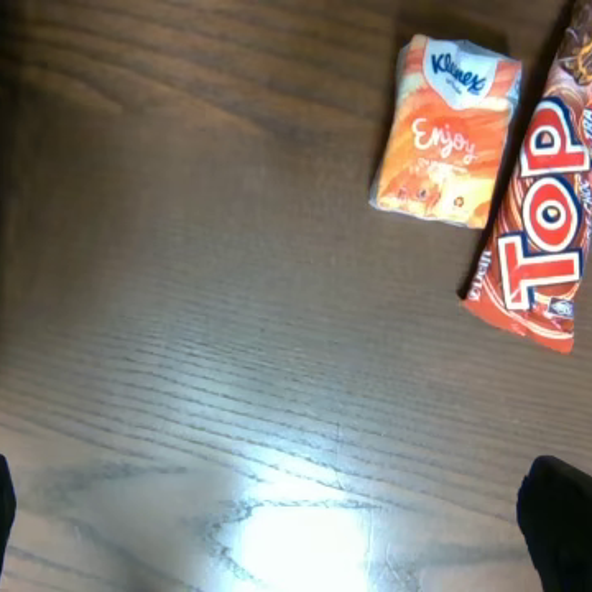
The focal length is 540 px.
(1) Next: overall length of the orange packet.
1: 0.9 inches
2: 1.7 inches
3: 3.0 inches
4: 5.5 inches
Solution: 3: 3.0 inches
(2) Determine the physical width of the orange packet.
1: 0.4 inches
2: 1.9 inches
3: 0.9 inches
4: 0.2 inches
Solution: 2: 1.9 inches
